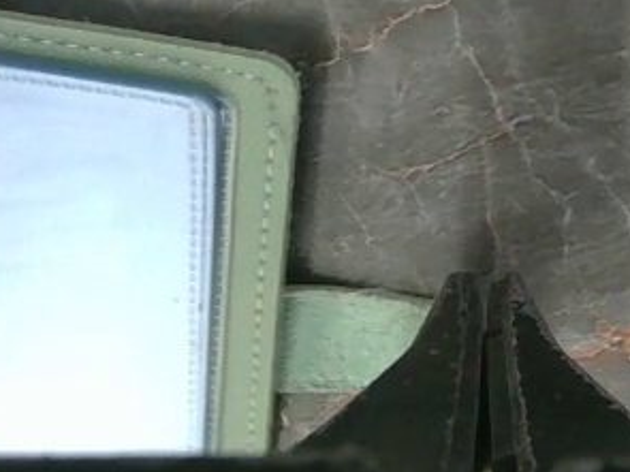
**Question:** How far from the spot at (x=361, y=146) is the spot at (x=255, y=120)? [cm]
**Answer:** Approximately 1.6 cm.

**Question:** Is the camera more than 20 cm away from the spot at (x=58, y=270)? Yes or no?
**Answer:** No.

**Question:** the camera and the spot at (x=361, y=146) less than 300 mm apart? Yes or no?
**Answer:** Yes.

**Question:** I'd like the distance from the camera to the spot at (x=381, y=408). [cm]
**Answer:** Approximately 9.2 cm.

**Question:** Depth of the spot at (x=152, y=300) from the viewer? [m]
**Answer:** Approximately 0.154 m.

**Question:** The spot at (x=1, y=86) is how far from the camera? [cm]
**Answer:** Approximately 13.9 cm.

